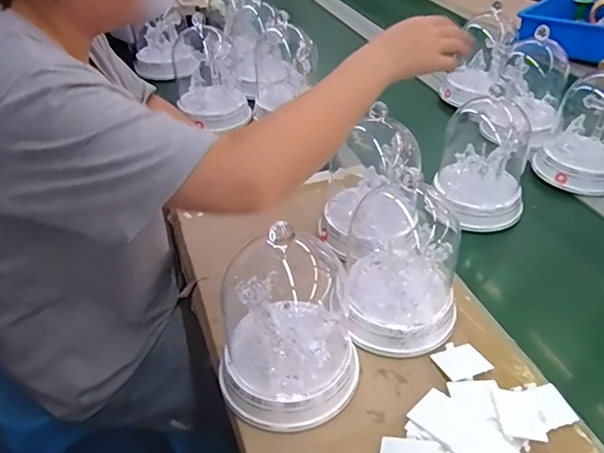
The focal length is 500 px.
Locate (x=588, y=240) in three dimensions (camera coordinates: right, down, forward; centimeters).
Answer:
(51.1, 2.5, 86.2)

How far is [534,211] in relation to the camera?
2.981 ft

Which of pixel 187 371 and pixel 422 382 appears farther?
pixel 187 371

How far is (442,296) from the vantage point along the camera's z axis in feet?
1.940

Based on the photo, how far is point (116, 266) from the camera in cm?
69.7

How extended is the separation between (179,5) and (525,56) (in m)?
0.928

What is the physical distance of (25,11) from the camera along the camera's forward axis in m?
0.628

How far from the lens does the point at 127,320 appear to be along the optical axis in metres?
0.759

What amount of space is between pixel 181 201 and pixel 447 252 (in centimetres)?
29.8

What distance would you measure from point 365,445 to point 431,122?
2.788 feet

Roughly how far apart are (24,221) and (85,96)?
0.189 metres

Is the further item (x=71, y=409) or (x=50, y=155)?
(x=71, y=409)

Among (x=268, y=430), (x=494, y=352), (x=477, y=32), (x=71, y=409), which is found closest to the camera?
(x=268, y=430)

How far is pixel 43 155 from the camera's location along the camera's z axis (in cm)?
55.1

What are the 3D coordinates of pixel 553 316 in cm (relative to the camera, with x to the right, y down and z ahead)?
(48.3, 17.3, 93.0)

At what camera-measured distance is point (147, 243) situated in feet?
2.309

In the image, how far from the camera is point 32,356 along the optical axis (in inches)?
29.68

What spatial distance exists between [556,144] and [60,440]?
40.35 inches

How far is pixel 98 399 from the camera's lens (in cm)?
79.0

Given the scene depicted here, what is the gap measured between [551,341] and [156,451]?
32.66 inches

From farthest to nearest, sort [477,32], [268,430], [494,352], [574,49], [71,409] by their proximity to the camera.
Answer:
[574,49]
[477,32]
[71,409]
[494,352]
[268,430]

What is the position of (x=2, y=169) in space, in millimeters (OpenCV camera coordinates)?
(-334, -63, 587)

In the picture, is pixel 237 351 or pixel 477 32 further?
pixel 477 32
